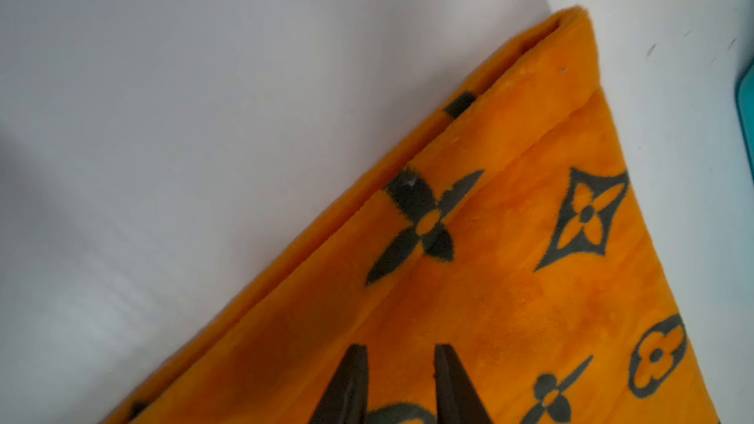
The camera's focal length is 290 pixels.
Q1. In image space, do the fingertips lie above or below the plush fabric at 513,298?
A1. below

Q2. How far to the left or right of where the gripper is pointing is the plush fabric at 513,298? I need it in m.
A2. right: 0.051 metres

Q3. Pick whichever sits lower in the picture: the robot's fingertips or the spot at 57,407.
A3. the spot at 57,407

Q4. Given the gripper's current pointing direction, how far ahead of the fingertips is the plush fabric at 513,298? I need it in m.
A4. 0.041 metres

